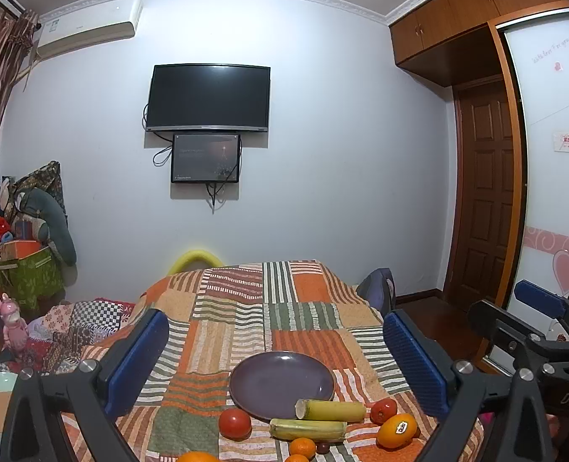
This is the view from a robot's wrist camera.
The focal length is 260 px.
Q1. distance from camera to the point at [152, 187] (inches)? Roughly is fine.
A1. 55 inches

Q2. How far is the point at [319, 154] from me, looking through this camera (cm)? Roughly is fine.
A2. 164 centimetres

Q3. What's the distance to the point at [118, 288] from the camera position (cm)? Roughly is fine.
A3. 142 centimetres

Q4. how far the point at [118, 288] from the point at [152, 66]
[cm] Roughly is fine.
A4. 148 centimetres

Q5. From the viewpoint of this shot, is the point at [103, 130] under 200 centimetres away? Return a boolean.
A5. true

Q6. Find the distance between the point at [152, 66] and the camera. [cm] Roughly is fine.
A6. 125 centimetres

